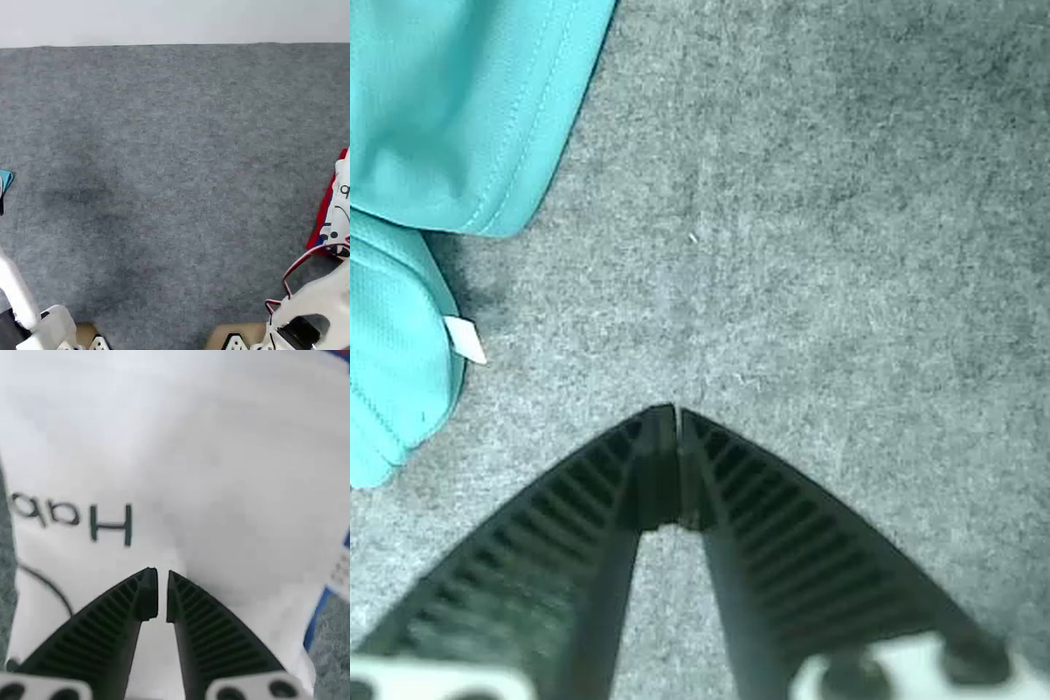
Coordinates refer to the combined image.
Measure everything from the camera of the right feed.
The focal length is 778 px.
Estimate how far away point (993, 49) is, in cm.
20.9
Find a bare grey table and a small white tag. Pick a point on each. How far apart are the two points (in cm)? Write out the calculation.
Bare grey table: at (967, 225), depth ~ 22.0 cm
Small white tag: at (468, 339), depth ~ 22.5 cm
Difference in the image plane ~ 14.6 cm
Depth difference = 22.5 - 22.0 = 0.5 cm
Distance = sqrt(difference in the image plane**2 + depth difference**2) = sqrt(14.6**2 + 0.5**2) = 14.6 cm
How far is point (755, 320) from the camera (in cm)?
23.0
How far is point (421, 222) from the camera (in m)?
0.21
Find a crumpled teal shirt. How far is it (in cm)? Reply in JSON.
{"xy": [433, 71], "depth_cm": 19.6}
